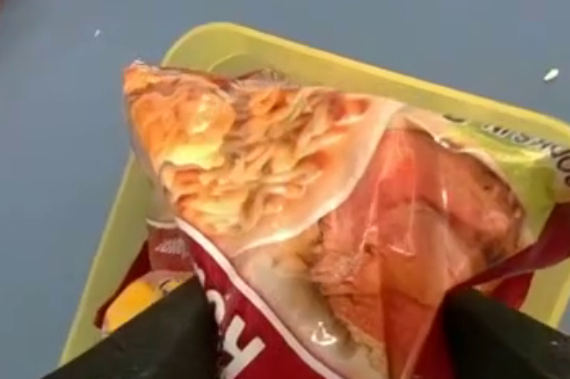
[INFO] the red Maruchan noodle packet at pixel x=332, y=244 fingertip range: 3 centimeters.
